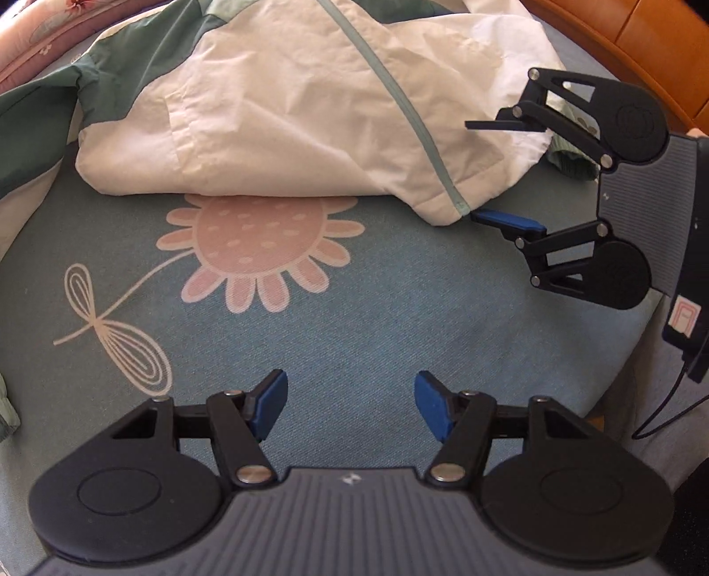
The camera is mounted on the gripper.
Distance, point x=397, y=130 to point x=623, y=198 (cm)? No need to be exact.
15 cm

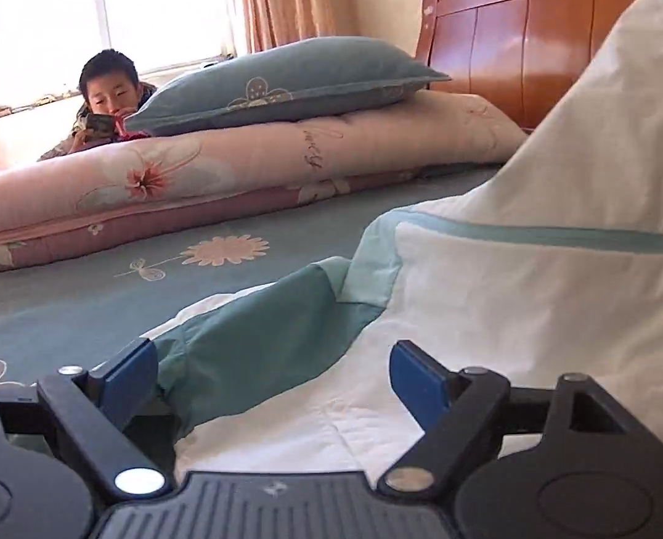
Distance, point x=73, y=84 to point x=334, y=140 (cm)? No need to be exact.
194 cm

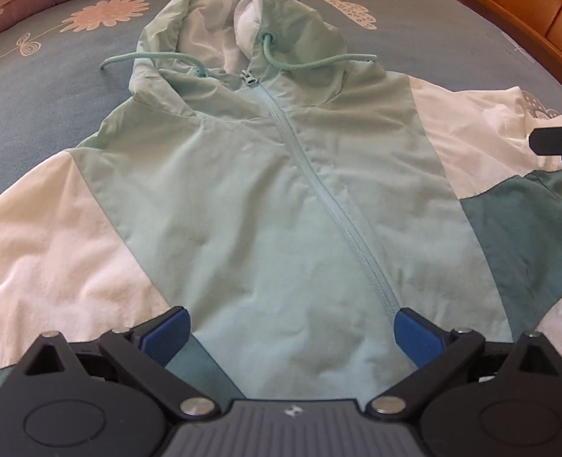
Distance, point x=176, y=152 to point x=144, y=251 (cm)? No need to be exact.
8 cm

